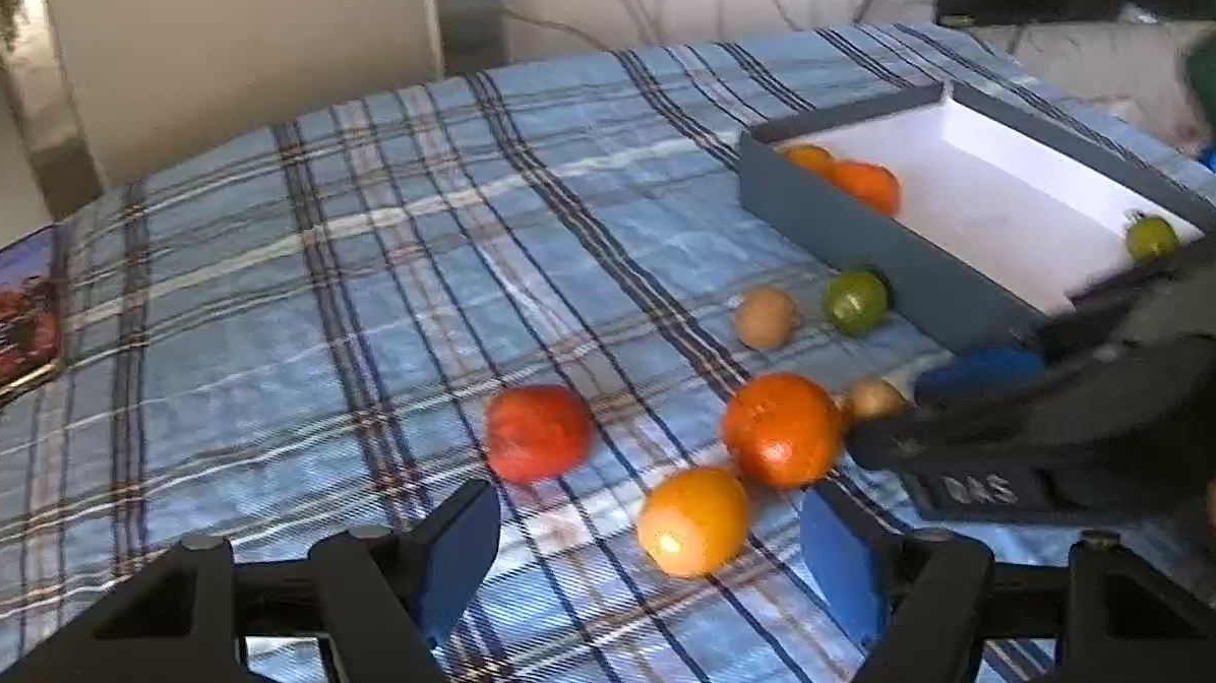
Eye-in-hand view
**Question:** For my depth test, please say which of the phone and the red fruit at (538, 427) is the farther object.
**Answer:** The phone sits farther back.

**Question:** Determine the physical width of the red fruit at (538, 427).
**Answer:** Roughly 34 millimeters.

